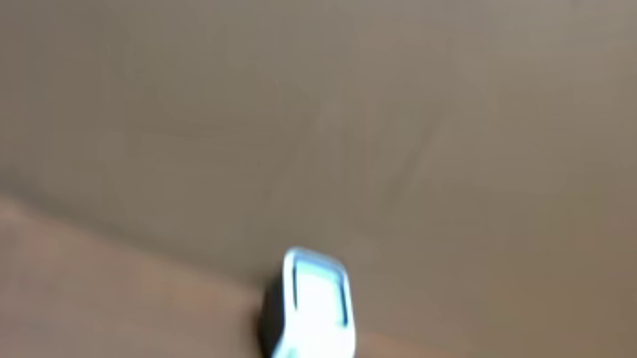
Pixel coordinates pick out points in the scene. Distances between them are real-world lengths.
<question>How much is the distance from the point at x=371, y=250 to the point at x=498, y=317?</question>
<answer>24.3 cm or so.</answer>
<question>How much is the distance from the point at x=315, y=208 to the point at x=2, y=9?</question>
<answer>38.7 cm or so.</answer>
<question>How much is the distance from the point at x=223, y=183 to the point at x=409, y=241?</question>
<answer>25.4 cm or so.</answer>
